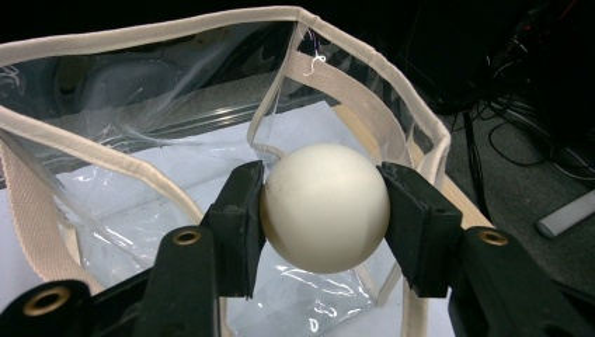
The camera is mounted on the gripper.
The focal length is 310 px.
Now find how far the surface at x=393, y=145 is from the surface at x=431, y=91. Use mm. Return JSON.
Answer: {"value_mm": 1439}
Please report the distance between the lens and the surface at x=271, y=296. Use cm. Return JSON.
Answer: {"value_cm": 29}
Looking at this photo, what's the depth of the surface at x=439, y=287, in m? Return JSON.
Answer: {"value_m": 0.08}
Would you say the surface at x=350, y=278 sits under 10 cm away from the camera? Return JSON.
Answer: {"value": false}
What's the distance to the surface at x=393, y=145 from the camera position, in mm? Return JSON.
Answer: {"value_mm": 219}
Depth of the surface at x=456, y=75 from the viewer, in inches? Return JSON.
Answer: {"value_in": 54}
